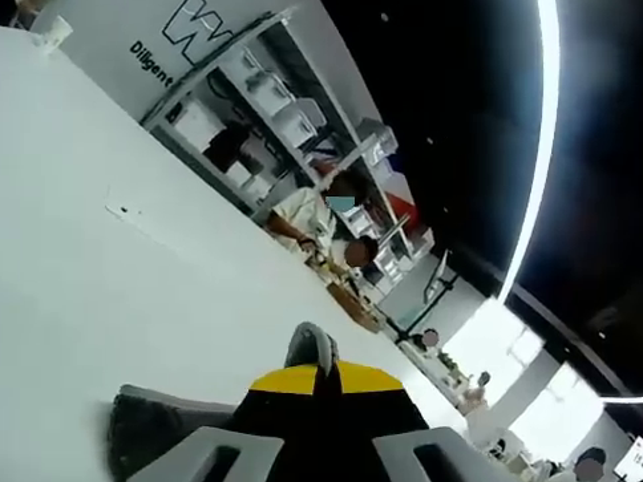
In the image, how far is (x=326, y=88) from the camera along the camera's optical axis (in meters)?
2.070

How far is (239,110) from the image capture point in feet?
7.760

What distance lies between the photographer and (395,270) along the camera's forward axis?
14.483 ft

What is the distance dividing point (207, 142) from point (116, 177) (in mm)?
1949

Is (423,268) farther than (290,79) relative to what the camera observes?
Yes

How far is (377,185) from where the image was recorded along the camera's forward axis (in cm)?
314.1

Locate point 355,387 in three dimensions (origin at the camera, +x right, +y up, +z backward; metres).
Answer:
(0.011, -0.048, -0.083)

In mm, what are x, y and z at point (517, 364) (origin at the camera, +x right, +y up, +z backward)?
(3974, -2523, -4280)

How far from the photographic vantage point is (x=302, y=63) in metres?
1.934

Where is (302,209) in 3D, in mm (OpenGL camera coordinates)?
(-111, 184, -1613)

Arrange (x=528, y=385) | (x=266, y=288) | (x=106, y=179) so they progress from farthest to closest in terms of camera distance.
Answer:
1. (x=528, y=385)
2. (x=266, y=288)
3. (x=106, y=179)

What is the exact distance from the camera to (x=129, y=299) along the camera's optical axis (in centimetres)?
19.0

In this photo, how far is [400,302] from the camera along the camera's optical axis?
5515 millimetres

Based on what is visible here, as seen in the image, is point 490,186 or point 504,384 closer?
point 490,186

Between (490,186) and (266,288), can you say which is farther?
(490,186)

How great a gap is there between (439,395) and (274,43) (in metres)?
2.807

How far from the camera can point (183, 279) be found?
0.991ft

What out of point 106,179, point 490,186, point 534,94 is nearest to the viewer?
point 106,179

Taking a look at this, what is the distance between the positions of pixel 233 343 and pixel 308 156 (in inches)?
102.36

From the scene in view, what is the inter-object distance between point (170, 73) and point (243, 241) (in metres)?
2.078

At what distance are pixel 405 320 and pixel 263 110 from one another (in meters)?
1.940

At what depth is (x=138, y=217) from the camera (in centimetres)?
31.0

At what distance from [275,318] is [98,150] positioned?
1.327ft
